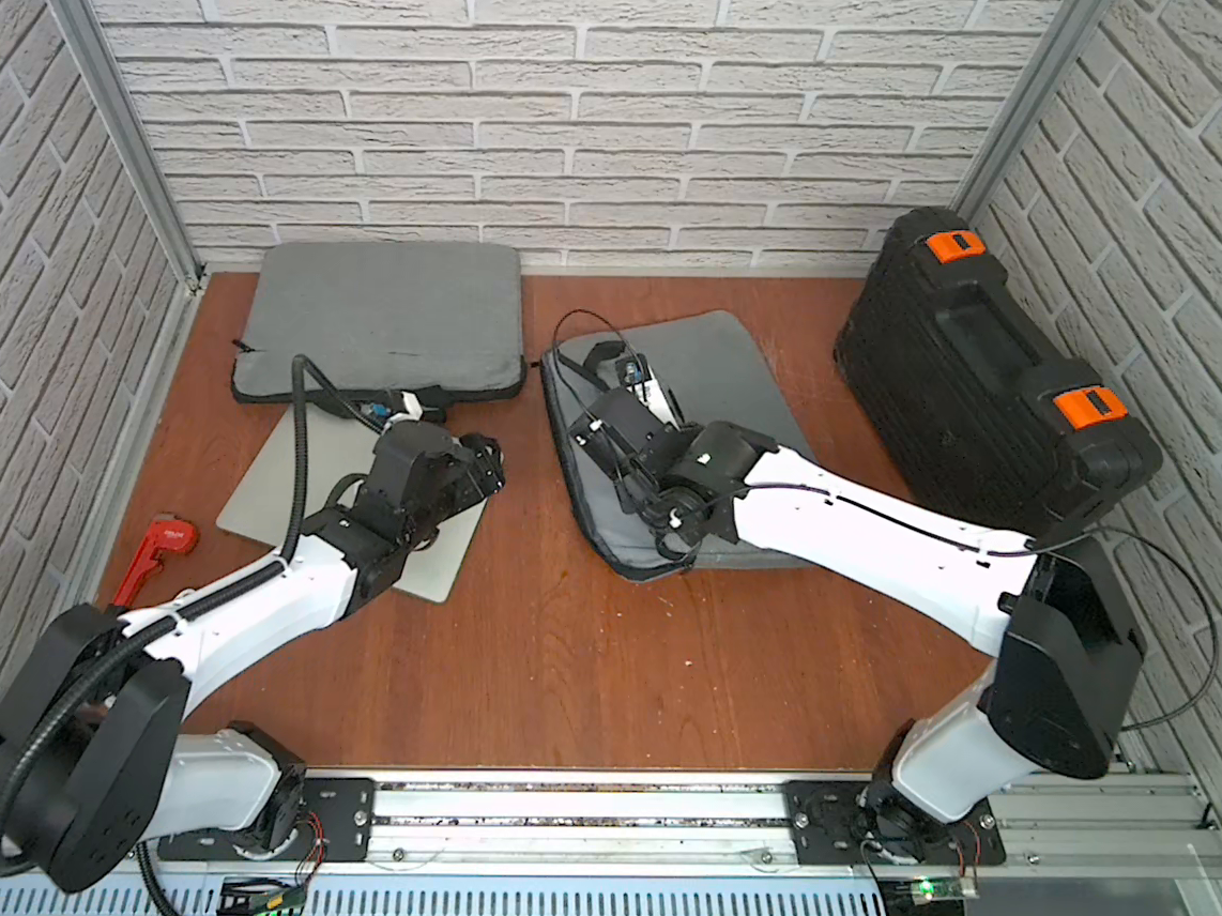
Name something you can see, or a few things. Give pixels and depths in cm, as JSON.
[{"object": "black plastic tool case", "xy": [972, 407], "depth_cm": 84.8}]
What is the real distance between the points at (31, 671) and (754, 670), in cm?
69.7
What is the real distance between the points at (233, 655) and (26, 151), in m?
0.655
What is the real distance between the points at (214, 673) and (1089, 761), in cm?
52.2
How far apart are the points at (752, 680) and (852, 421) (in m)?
0.395
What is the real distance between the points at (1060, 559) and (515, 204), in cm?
86.3
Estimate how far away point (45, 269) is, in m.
0.894
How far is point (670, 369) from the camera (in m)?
1.066
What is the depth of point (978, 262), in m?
0.861
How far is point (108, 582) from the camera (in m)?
0.919
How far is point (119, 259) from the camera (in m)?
1.066
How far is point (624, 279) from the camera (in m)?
1.237
